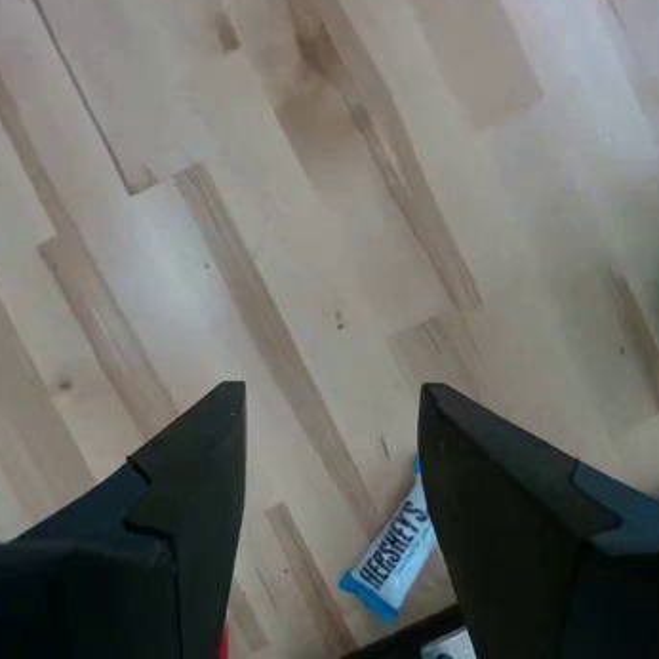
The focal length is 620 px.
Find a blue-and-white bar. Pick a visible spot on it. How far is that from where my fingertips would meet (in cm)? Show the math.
Where the fingertips would meet: at (349, 417), depth ≈ 10.9 cm
Blue-and-white bar: at (391, 559), depth ≈ 32.6 cm
Forward = object depth - fingertip depth = 32.6 - 10.9 = 21.7 cm
Right of the fingertips ≈ 4.3 cm
Down from the fingertips ≈ 11.2 cm
Straight-line distance = √(forward² + right² + down²) = √(21.7² + 4.3² + 11.2²) = 24.8 cm
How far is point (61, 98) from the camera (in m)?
0.322
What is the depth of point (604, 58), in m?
0.322
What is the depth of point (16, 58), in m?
0.321
